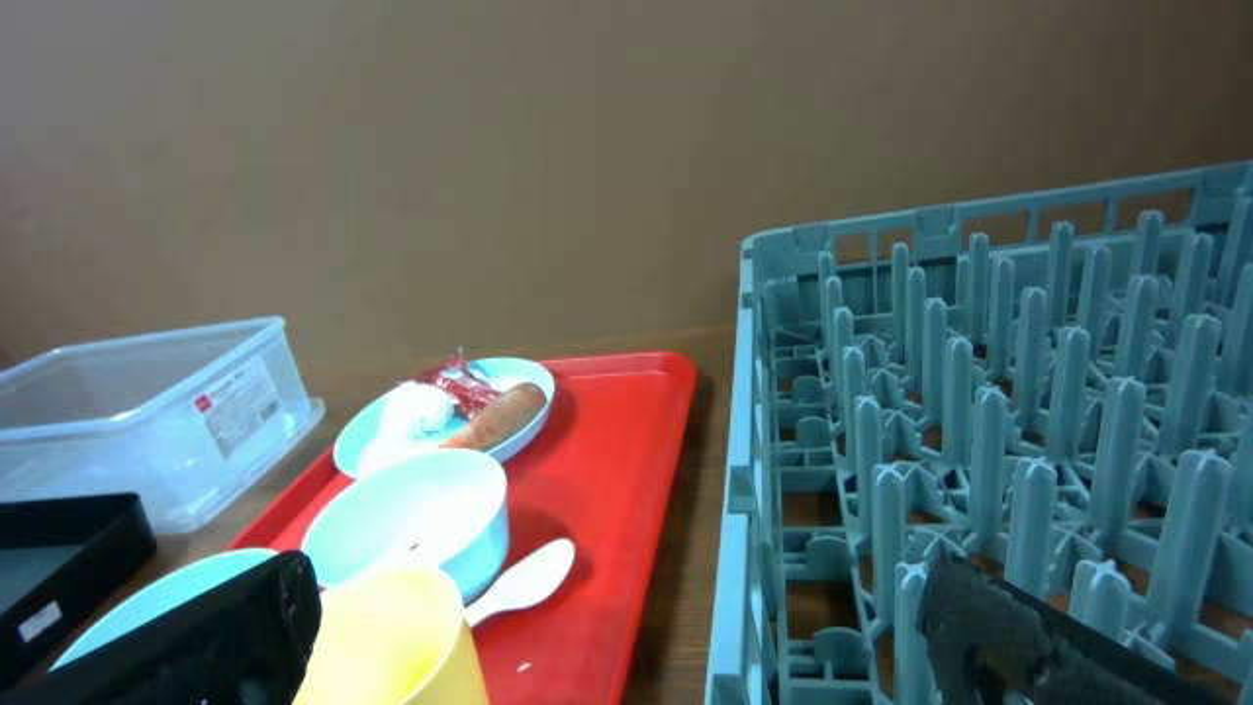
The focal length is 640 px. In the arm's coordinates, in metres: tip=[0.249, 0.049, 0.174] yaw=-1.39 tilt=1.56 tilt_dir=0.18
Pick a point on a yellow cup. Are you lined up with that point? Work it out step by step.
Yellow cup: at (394, 647)
Where the gripper would land if lowered straight down: below the picture
Gap right in the picture ≈ -0.131 m
Gap up in the picture ≈ 0.125 m
Picture right, in the arm's axes = (cos(yaw), sin(yaw)) = (cos(-1.39), sin(-1.39)) = (0.180, -0.984)
Picture up, in the arm's axes = (-sin(yaw), cos(yaw)) = (0.984, 0.180)
Move = gap right · picture right + gap up · picture up = -0.131 · (0.180, -0.984) + 0.125 · (0.984, 0.180) = (0.099, 0.151) m
Target = tip + move = (0.249, 0.049) + (0.099, 0.151) = (0.348, 0.200) m
Distance to move = √(0.099² + 0.151²) = 0.181 m
Lined up (within 0.02 m)? 0.181 ≥ 0.02, so no
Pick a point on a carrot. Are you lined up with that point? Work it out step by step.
Carrot: at (515, 408)
Where the gripper would land if lowered straight down: below the picture
Gap right in the picture ≈ -0.115 m
Gap up in the picture ≈ 0.353 m
Picture right, in the arm's axes = (cos(yaw), sin(yaw)) = (cos(-1.39), sin(-1.39)) = (0.180, -0.984)
Picture up, in the arm's axes = (-sin(yaw), cos(yaw)) = (0.984, 0.180)
Move = gap right · picture right + gap up · picture up = -0.115 · (0.180, -0.984) + 0.353 · (0.984, 0.180) = (0.327, 0.177) m
Target = tip + move = (0.249, 0.049) + (0.327, 0.177) = (0.576, 0.226) m
Distance to move = √(0.327² + 0.177²) = 0.372 m
Lined up (within 0.02 m)? 0.372 ≥ 0.02, so no
